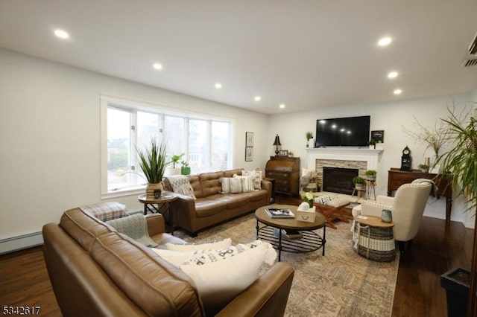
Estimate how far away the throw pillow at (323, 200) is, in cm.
412.1
